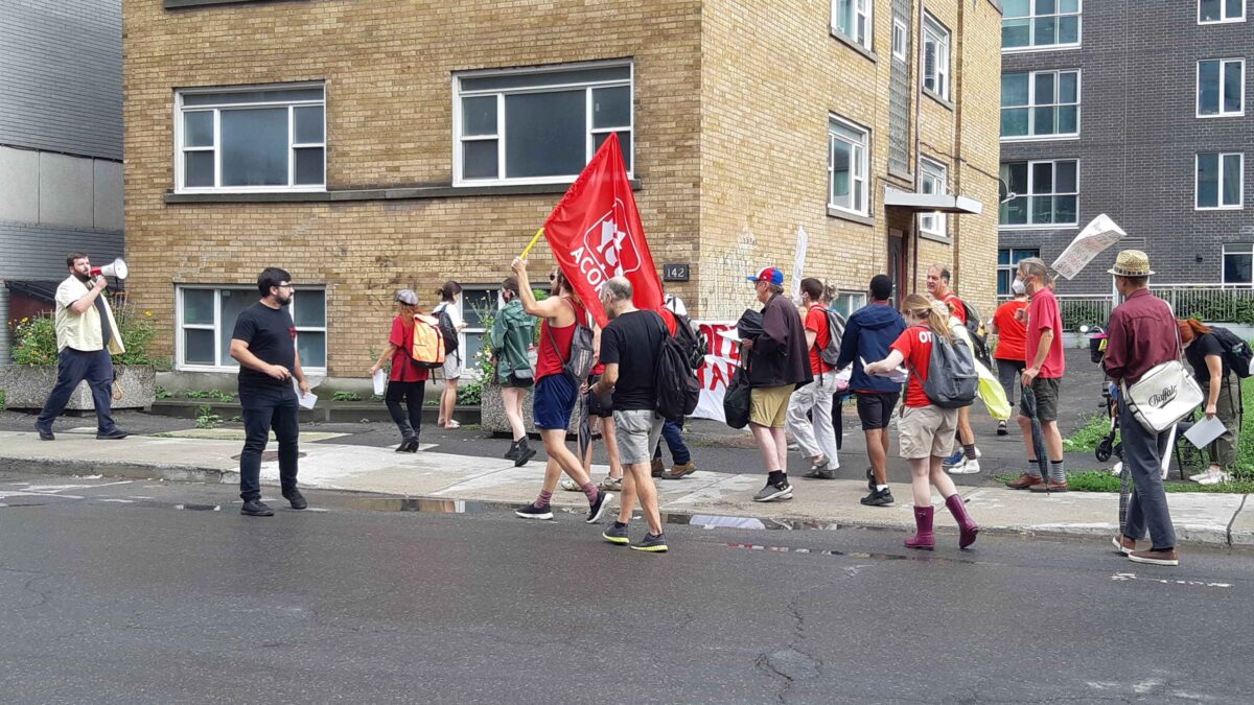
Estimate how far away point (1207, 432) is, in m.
9.508
